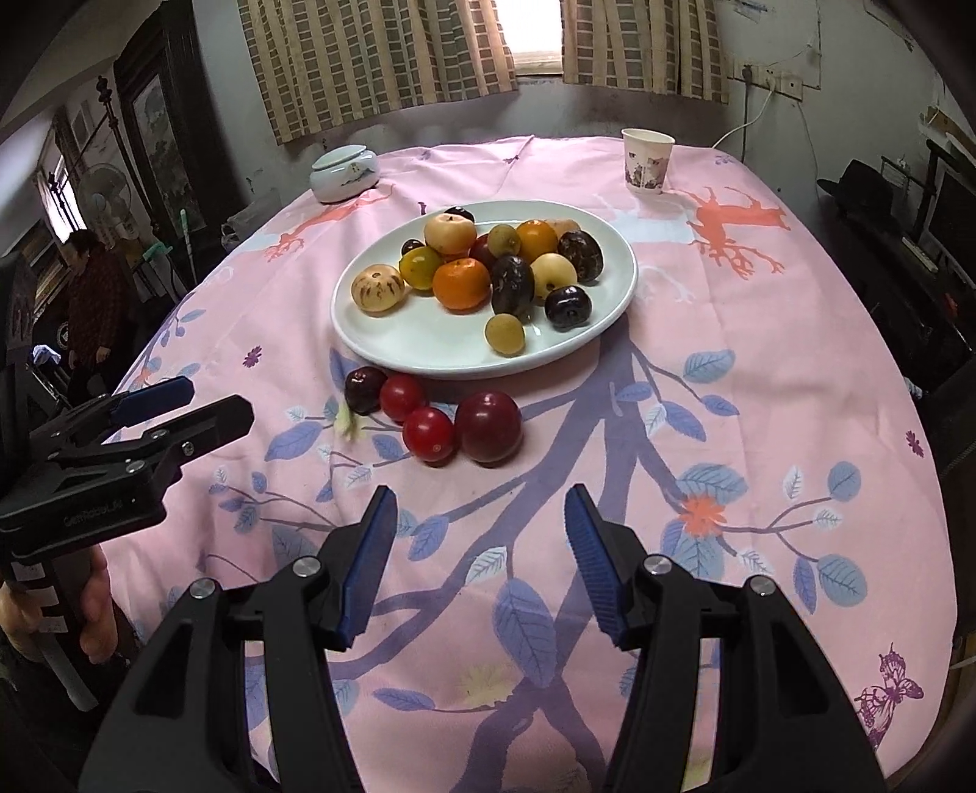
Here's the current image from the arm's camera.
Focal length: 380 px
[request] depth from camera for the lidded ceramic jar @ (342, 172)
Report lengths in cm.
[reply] 53.9 cm
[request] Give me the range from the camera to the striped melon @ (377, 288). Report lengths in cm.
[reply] 28.8 cm
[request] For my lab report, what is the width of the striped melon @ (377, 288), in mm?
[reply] 45 mm
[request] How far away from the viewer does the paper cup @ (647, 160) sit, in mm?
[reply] 375 mm
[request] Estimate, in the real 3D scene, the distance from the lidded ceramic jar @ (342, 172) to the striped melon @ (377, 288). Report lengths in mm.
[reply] 429 mm
